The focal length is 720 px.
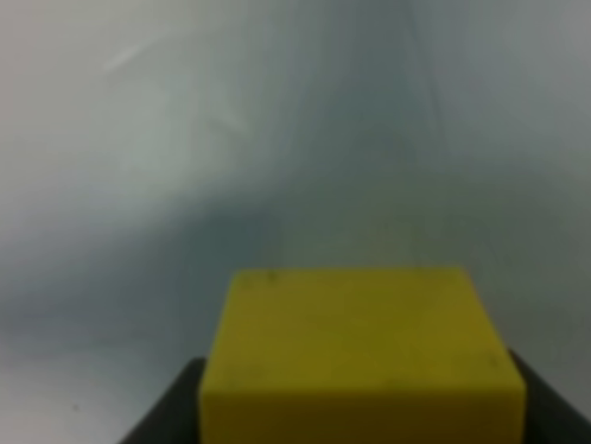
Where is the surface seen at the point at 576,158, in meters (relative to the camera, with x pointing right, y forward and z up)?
(0.062, 0.158, 0.014)

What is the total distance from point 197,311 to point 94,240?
2.8 cm

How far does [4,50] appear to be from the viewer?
15.5 cm

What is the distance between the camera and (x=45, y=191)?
16.1cm

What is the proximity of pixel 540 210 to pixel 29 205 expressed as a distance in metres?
0.113

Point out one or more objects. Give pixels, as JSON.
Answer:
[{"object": "yellow block", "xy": [363, 379]}]

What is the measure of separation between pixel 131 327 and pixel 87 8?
0.070m

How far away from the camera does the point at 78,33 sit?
15.5cm

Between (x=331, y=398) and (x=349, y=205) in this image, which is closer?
(x=331, y=398)

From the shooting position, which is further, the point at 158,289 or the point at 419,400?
the point at 158,289

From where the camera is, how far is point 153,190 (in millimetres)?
161

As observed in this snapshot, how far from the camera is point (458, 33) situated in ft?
0.505

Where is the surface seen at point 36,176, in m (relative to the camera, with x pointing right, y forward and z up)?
(-0.056, 0.161, 0.010)

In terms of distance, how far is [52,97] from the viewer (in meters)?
0.157

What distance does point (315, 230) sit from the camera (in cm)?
16.2

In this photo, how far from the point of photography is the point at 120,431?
0.110 m
